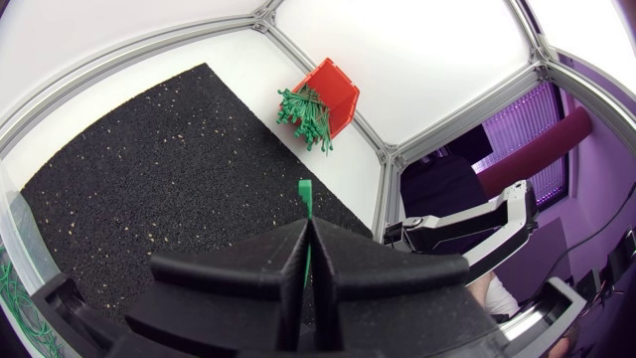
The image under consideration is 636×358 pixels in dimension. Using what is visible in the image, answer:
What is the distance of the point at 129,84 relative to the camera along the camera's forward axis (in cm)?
29.1

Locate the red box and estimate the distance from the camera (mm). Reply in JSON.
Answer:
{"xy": [337, 88], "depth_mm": 649}

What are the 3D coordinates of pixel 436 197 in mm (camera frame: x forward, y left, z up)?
(956, -619, -170)

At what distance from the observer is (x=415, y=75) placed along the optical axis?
64.9 cm

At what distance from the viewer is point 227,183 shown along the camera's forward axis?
34.9 cm

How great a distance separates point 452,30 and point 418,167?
2.273 feet

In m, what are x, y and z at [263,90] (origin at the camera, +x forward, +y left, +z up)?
(0.538, 0.112, 0.178)

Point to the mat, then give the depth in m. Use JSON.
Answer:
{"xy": [150, 189], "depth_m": 0.255}

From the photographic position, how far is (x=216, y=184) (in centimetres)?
33.5

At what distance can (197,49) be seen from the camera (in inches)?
17.47

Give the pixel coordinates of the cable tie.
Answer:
(305,192)

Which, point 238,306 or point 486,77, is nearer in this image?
point 238,306

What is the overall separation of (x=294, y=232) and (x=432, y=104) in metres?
0.781

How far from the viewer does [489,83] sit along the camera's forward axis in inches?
21.68

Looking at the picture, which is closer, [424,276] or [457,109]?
[424,276]

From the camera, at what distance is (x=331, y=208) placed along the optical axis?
0.497m

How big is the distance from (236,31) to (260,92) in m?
0.263

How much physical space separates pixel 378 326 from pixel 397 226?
558mm

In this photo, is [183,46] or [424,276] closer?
[424,276]

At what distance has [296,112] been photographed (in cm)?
41.6
